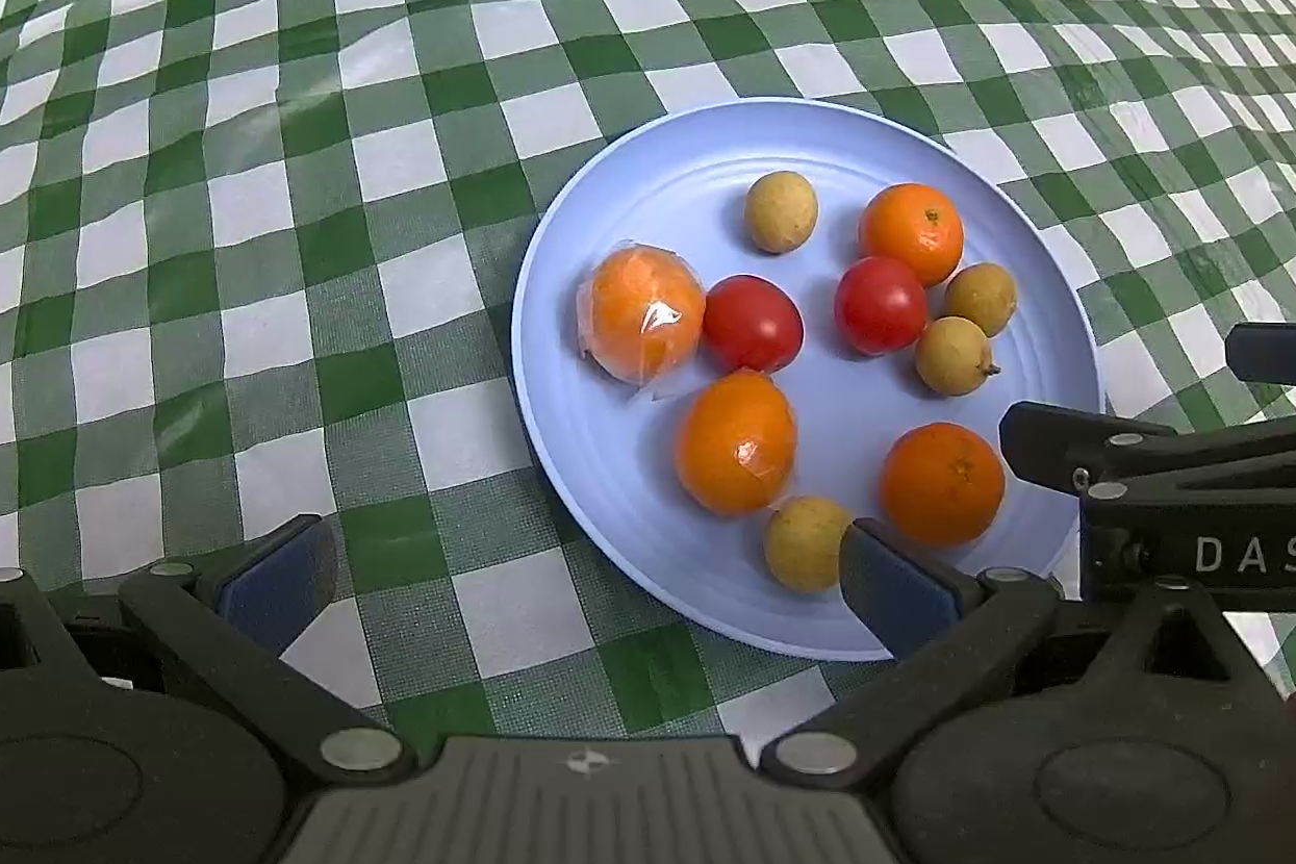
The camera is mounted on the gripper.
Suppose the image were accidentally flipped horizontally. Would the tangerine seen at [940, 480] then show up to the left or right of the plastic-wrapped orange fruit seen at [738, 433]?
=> left
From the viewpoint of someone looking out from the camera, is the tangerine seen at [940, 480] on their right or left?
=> right
